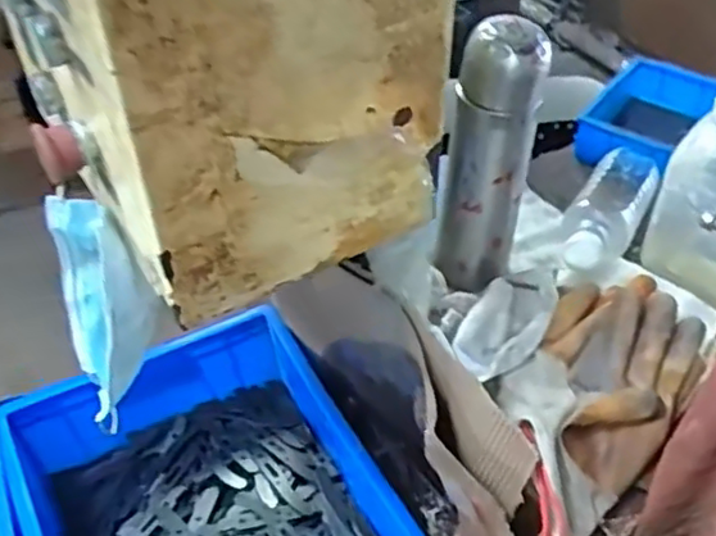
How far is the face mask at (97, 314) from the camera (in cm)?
56.5
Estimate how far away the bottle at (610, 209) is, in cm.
76.3
